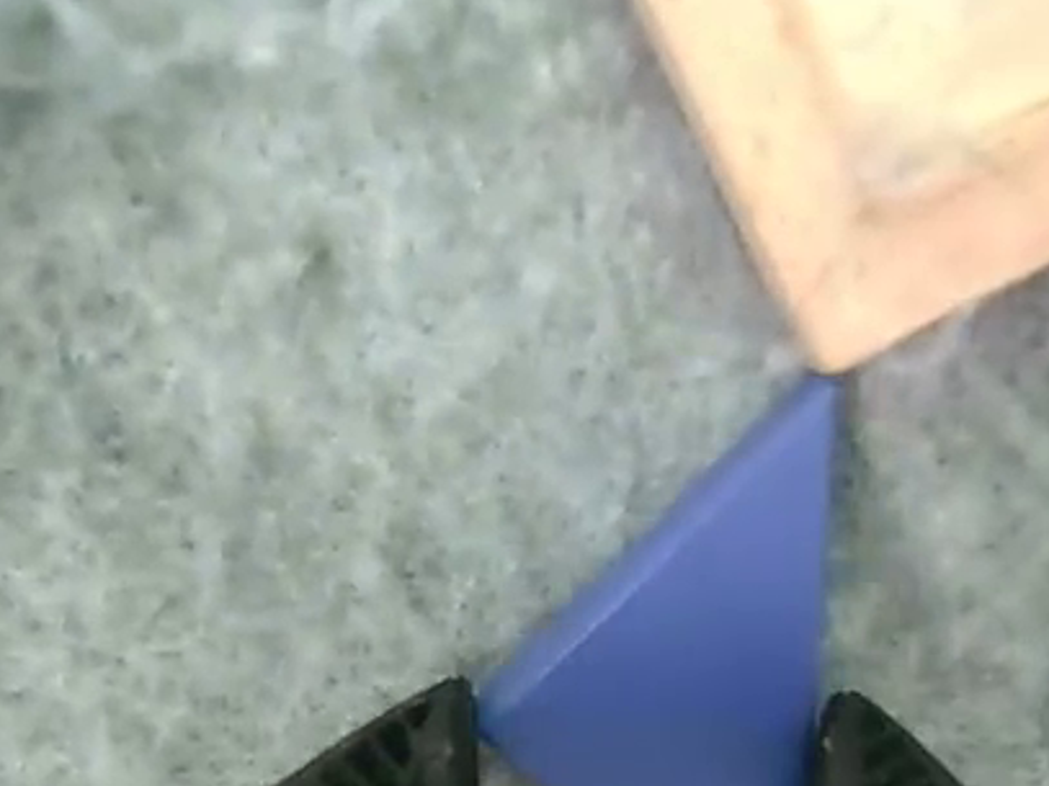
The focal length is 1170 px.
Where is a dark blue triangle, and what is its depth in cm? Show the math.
Pixel: (658, 707)
Edge pixels: (511, 657), (817, 679)
Apparent size = √((817 - 511)² + (679 - 657)²) = 307 px
Real size ≈ 3.0 cm
Distance = focal length × real size / apparent size = 1170 × 3.0 / 307 = 11.4 cm
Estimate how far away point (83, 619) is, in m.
0.120
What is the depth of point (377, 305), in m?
0.111
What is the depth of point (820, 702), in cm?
12.4
